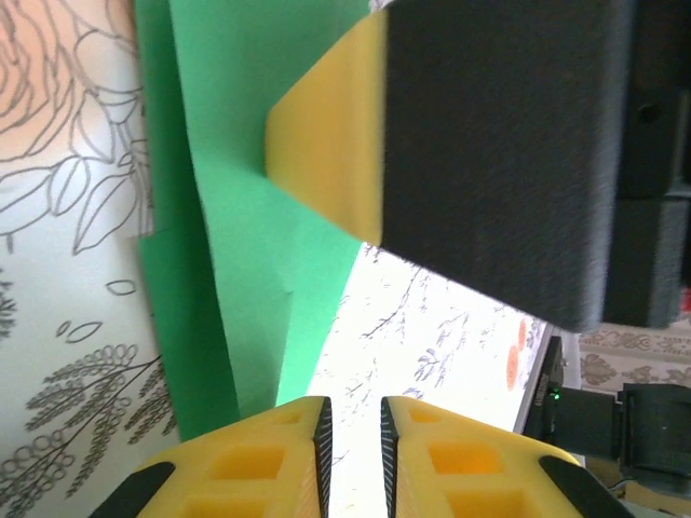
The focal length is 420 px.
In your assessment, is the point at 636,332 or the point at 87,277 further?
the point at 636,332

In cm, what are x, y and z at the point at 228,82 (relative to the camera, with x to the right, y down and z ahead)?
(-2.7, -4.0, 9.4)

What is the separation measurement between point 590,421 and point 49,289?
445 mm

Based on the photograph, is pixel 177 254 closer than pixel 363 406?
Yes

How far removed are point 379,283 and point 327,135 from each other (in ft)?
0.319

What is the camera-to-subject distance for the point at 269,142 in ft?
0.307

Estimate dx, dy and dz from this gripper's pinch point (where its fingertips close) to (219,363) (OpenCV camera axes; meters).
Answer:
(-0.033, -0.010, 0.007)

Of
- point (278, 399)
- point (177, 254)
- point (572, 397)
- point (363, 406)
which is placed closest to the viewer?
point (177, 254)

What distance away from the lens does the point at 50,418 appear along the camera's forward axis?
0.236 ft

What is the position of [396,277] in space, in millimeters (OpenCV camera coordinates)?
(20, 8, 174)

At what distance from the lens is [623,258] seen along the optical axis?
6.2 centimetres

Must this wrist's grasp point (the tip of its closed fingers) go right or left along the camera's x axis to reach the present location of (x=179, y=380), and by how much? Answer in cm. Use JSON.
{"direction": "left", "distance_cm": 3.9}

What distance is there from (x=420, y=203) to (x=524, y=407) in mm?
383

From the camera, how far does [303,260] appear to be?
12.2 centimetres

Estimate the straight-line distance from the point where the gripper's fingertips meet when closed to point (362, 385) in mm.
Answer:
62

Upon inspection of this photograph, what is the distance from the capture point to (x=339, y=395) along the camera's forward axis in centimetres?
14.3

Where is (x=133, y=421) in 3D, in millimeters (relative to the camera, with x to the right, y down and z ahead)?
(-43, 33, 84)

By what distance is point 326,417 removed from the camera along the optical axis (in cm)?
8.2

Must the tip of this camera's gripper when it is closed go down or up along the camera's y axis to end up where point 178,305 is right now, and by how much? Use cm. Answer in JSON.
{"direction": "up", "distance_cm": 2.4}

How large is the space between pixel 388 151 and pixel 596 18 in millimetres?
31

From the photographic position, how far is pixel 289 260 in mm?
116

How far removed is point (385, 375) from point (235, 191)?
0.103 m

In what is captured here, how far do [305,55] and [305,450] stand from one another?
9.7 centimetres

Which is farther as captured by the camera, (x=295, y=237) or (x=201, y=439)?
(x=295, y=237)

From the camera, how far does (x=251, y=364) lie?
0.105 meters

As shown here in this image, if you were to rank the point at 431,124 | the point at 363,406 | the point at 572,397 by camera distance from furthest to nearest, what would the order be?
the point at 572,397, the point at 363,406, the point at 431,124

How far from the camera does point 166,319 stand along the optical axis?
0.292 ft
